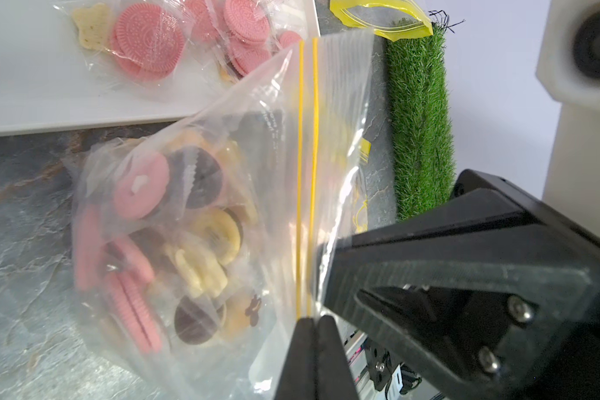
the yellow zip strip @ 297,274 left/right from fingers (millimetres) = 3 to the left
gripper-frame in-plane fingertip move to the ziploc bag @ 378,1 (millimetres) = 91 to the right and 100 up
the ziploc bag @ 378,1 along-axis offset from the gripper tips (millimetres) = 363
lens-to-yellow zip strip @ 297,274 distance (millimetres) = 88
